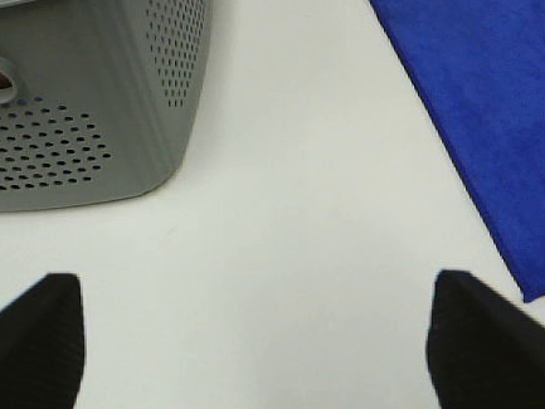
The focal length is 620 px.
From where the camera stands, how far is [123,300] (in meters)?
0.417

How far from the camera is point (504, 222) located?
413 mm

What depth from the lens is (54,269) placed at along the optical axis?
438mm

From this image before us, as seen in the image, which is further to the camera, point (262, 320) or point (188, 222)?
point (188, 222)

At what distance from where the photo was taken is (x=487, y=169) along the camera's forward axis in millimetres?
439

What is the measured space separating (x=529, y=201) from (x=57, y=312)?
14.82 inches

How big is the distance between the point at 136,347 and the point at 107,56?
0.181 m

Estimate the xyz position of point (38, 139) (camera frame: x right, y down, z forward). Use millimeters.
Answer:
(-150, -42, 394)

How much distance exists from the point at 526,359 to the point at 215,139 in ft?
1.367

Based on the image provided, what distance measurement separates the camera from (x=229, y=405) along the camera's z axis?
1.209 feet

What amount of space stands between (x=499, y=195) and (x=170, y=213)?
0.229 m

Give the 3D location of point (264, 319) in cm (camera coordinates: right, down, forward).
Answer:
(-0.5, 7.1, 39.6)

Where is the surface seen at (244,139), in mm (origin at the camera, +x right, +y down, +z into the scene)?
(-22, -52, 487)

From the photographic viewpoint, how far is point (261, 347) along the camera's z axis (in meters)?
0.386

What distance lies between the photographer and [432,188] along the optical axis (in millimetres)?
438

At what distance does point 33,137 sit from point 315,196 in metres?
0.195

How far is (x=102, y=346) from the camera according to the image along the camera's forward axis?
1.311 feet

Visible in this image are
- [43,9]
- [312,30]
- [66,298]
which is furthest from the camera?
[312,30]

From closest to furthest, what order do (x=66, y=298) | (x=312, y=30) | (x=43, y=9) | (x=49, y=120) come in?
(x=66, y=298) → (x=43, y=9) → (x=49, y=120) → (x=312, y=30)

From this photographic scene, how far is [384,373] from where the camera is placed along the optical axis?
0.369m

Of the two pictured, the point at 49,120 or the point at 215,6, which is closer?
the point at 49,120

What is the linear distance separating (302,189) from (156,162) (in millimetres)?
107
